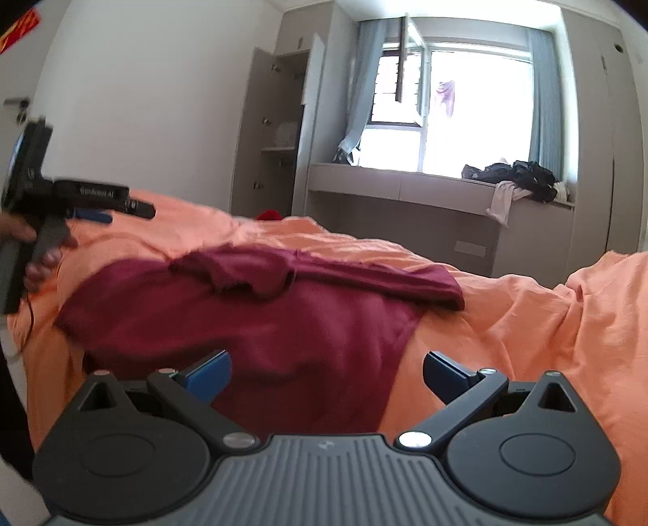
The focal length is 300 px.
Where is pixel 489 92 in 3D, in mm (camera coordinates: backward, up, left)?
(-2003, 1704, -1453)

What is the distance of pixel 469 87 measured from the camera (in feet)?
6.88

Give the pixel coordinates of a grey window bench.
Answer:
[425, 190]

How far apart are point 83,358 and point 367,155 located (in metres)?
2.68

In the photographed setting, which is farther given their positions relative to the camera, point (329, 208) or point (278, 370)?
point (329, 208)

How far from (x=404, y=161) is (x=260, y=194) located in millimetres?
1274

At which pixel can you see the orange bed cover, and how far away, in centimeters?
(527, 323), 29.9 centimeters

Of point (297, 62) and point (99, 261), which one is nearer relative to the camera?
point (99, 261)

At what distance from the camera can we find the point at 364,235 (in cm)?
248.3

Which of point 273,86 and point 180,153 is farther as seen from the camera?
point 273,86

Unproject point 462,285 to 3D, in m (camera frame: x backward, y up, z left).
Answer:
(-0.420, -0.005, -0.202)

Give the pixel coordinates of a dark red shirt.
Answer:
(259, 323)

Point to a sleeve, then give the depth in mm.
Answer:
[250, 275], 275 mm

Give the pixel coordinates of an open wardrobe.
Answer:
(279,133)

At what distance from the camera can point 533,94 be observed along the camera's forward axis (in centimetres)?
157.0

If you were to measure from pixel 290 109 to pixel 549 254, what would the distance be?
93.62 inches

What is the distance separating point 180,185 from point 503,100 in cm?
272.4

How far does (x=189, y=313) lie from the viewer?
22.6cm

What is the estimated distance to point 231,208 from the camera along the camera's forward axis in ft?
7.30

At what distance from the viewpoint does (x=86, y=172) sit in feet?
3.86

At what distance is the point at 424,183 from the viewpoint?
1.73 meters

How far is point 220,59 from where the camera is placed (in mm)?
1652
